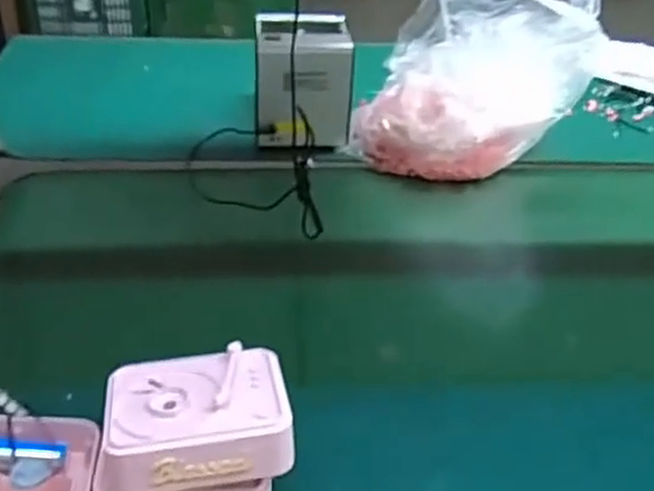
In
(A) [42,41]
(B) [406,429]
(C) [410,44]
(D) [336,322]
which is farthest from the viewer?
(A) [42,41]

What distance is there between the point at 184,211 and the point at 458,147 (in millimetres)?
359

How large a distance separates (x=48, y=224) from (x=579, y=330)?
0.627m

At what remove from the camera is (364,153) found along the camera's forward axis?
97.8 cm

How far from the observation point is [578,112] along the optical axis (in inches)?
44.35

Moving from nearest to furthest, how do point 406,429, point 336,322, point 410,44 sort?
point 406,429
point 336,322
point 410,44

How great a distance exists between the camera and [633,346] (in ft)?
2.466

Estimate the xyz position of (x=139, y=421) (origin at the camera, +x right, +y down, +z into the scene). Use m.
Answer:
(-0.128, 0.120, 0.494)

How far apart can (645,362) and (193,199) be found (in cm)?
56.4

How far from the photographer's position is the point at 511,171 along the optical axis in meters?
0.970

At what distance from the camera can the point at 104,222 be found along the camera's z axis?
2.994 ft

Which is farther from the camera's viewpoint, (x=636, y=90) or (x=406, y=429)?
(x=636, y=90)

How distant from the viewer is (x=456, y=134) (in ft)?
3.032

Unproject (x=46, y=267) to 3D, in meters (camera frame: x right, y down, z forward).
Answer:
(-0.339, 0.027, 0.873)

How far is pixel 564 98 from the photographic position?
93.7 centimetres

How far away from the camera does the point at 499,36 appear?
35.40 inches

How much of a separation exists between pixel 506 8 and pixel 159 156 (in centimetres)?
60.5

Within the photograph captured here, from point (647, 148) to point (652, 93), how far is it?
0.562 feet

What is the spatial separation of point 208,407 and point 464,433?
226 mm

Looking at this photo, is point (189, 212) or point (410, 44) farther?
point (410, 44)

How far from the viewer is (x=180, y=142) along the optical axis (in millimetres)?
1198

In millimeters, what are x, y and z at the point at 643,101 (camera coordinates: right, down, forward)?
(490, -224, 1150)
